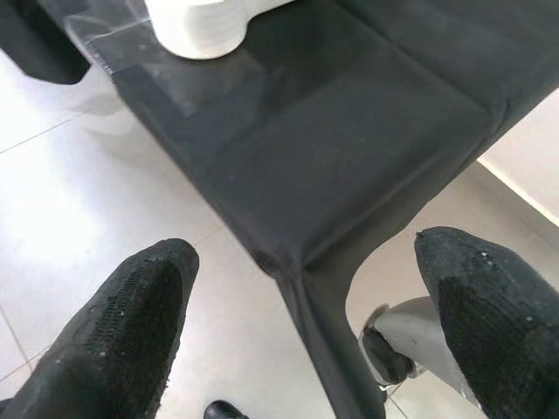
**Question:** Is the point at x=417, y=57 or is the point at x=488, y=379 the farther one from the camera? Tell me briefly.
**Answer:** The point at x=417, y=57, by depth.

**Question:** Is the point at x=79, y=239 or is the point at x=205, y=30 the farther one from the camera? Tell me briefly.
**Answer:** The point at x=79, y=239, by depth.

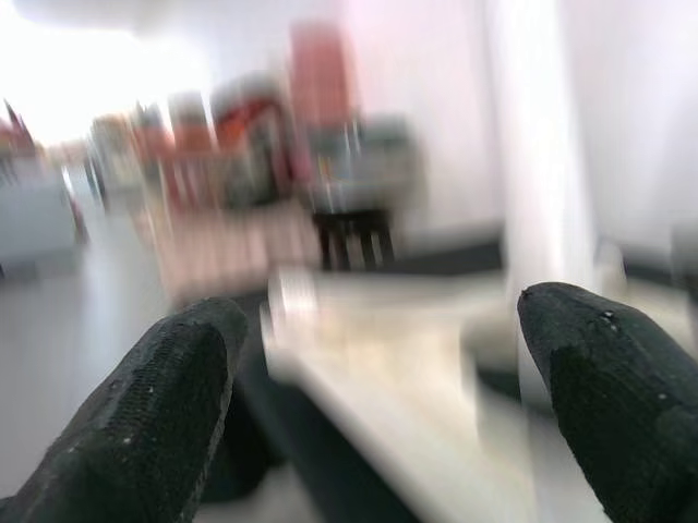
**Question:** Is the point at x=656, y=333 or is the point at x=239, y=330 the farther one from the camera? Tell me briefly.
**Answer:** The point at x=239, y=330, by depth.

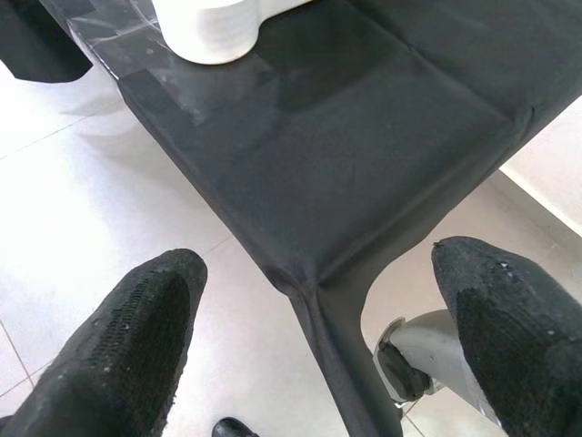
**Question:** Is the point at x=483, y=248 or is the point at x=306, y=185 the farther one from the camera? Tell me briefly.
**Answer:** The point at x=306, y=185, by depth.

